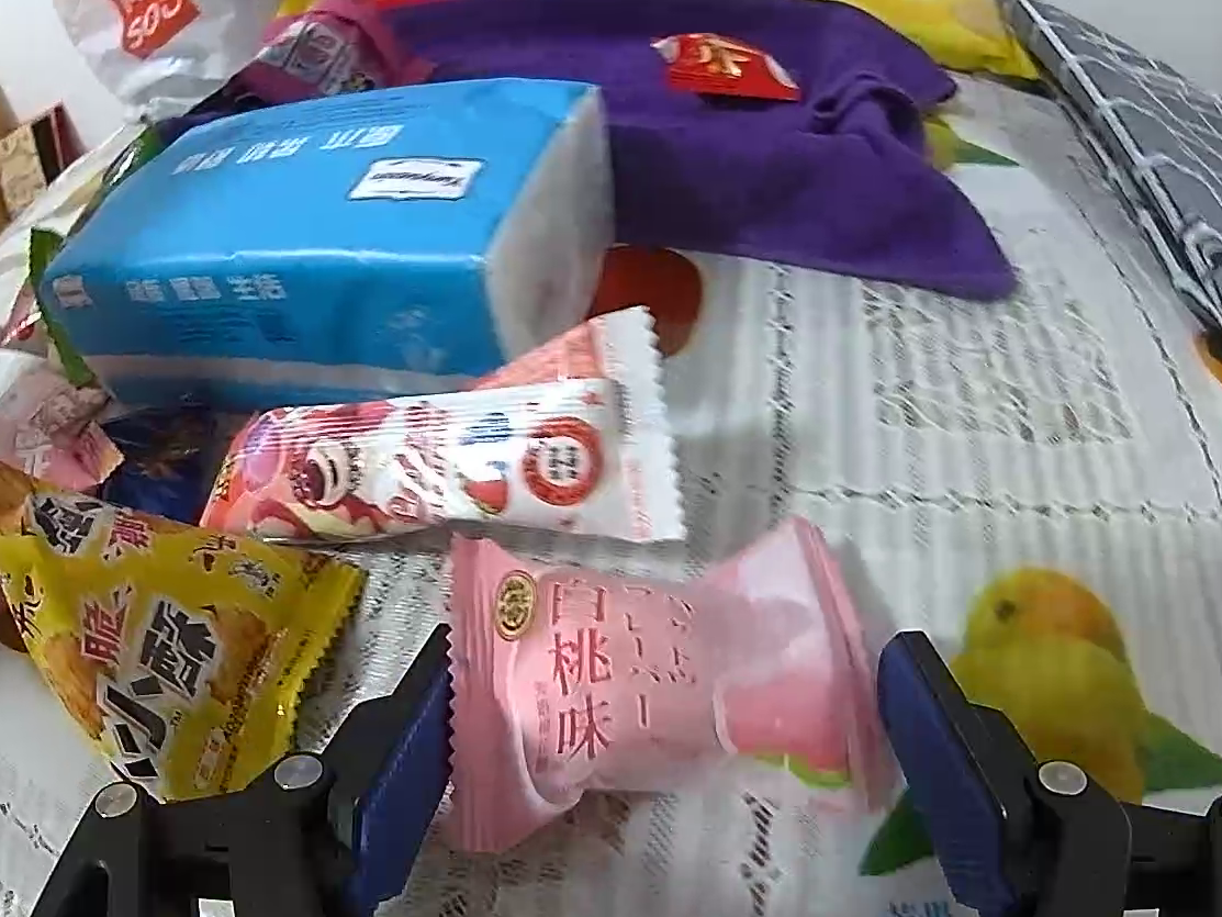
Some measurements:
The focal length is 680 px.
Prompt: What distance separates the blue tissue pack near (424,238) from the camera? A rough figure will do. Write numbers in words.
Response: eleven centimetres

